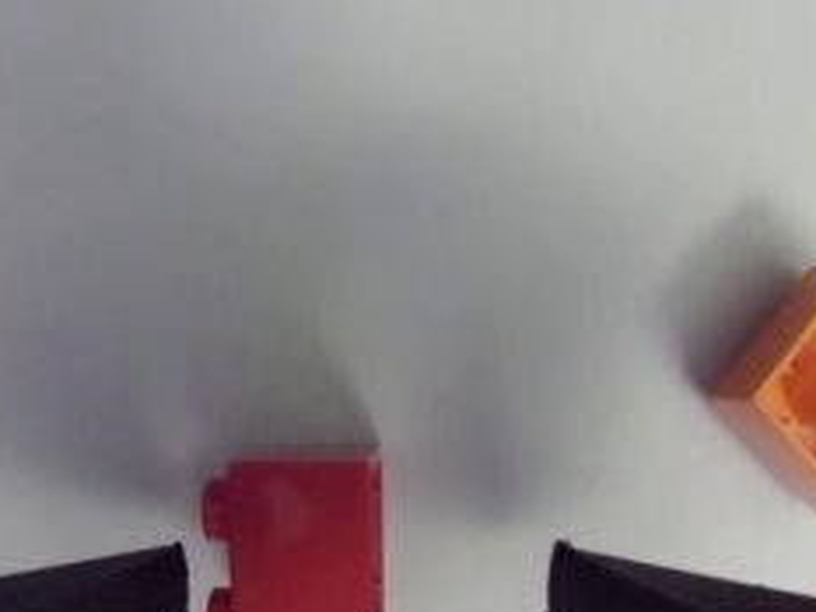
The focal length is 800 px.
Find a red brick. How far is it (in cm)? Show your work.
Location: (295, 575)
Edge pixels: (229, 571), (383, 571)
Size in pixels = 383 - 229 = 154 px
Physical size ≈ 2.1 cm
Depth = focal length * physical size / size in pixels = 800 * 2.1 / 154 = 10.9 cm
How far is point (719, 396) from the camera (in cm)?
12.3
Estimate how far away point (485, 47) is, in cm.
13.4
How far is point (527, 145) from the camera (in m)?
0.133
